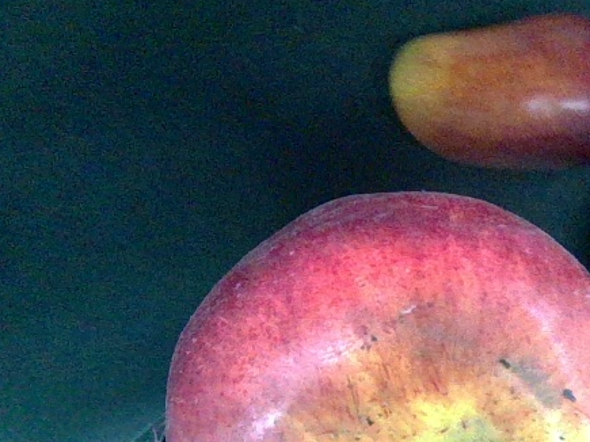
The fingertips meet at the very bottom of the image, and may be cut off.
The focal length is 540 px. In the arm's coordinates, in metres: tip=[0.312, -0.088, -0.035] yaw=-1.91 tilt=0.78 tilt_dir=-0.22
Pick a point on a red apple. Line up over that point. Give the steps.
Red apple: at (414, 418)
Spot straight below the gripper: (394, 424)
Error right in the image: about 0.003 m
Error up in the image: about -0.001 m
Image right, in the arm's axes = (cos(yaw), sin(yaw)) = (cos(-1.91), sin(-1.91)) = (-0.333, -0.943)
Image up, in the arm's axes = (-sin(yaw), cos(yaw)) = (0.943, -0.333)
Move = error right * image right + error up * image up = 0.003 * (-0.333, -0.943) + (-0.001) * (0.943, -0.333) = (-0.002, -0.002) m
Goal = tip + move = (0.312, -0.088) + (-0.002, -0.002) = (0.310, -0.090) m
Distance to move = sqrt((-0.002)^2 + (-0.002)^2) = 0.003 m
Lined up before the move (within 0.02 m)? 0.003 < 0.02, so yes
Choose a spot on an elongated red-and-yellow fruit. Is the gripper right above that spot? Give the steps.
Elongated red-and-yellow fruit: at (535, 90)
Spot straight below the gripper: (394, 424)
Error right in the image: about 0.055 m
Error up in the image: about 0.137 m
Image right, in the arm's axes = (cos(yaw), sin(yaw)) = (cos(-1.91), sin(-1.91)) = (-0.333, -0.943)
Image up, in the arm's axes = (-sin(yaw), cos(yaw)) = (0.943, -0.333)
Move = error right * image right + error up * image up = 0.055 * (-0.333, -0.943) + 0.137 * (0.943, -0.333) = (0.111, -0.097) m
Goal = tip + move = (0.312, -0.088) + (0.111, -0.097) = (0.423, -0.185) m
Distance to move = sqrt(0.111^2 + (-0.097)^2) = 0.147 m
Lined up (within 0.02 m)? 0.147 >= 0.02, so no
